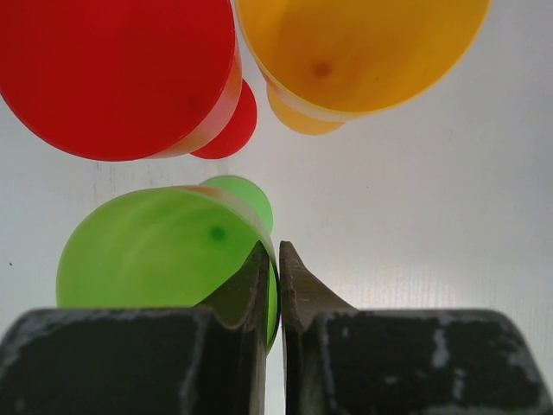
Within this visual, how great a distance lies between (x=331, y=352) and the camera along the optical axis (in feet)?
0.112

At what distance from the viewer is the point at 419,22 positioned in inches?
5.45

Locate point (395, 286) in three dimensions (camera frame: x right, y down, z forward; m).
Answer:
(0.102, 0.069, 0.294)

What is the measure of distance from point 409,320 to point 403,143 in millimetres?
266

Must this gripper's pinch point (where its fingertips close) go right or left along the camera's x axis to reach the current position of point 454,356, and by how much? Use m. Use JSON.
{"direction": "right", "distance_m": 0.019}

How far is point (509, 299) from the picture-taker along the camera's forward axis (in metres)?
0.295

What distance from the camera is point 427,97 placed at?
271mm

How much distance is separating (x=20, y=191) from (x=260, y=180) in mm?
206

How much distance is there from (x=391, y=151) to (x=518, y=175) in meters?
0.110

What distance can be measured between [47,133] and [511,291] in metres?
0.352

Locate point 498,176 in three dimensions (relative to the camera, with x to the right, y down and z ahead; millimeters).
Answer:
(184, -26, 280)

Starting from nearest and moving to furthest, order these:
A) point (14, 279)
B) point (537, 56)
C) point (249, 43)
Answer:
point (249, 43), point (537, 56), point (14, 279)

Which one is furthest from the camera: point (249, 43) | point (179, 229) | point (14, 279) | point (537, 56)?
point (14, 279)

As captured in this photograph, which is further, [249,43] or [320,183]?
[320,183]

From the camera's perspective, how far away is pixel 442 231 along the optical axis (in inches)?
11.30

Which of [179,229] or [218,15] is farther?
[179,229]

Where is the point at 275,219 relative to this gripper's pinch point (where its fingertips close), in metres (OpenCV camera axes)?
(-0.001, -0.009, 0.137)

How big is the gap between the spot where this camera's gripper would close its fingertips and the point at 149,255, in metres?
0.066

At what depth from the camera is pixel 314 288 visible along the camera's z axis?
9.2 centimetres

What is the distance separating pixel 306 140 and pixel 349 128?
0.037 metres

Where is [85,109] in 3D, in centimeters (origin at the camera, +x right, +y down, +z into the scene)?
(-7.5, -3.8, 12.9)

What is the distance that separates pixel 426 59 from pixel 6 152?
0.323 meters

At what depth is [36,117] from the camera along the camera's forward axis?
114 mm

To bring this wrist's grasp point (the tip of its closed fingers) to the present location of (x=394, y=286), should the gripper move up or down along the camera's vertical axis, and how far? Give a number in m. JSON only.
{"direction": "down", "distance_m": 0.050}

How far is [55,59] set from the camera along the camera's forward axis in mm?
131

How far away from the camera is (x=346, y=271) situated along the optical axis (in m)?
0.293
